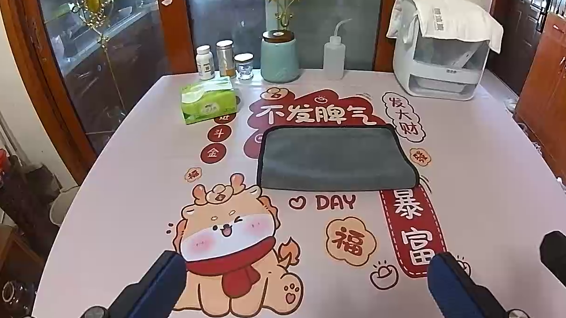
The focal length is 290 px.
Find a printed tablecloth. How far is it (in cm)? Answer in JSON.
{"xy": [483, 183], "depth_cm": 53.0}
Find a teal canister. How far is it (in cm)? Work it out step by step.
Position in the image: (279, 56)
Edges: (260, 56), (297, 56)
Span in the image = 297 - 260 = 37 px
True span: about 10.1 cm
Depth = focal length * true span / span in the image = 290 * 10.1 / 37 = 79.2 cm
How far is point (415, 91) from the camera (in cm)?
76.1
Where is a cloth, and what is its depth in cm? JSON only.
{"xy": [450, 17], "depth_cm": 58.1}
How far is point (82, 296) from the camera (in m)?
0.34
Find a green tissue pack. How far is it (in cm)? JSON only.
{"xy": [207, 99], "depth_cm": 62.8}
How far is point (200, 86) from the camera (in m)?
0.65
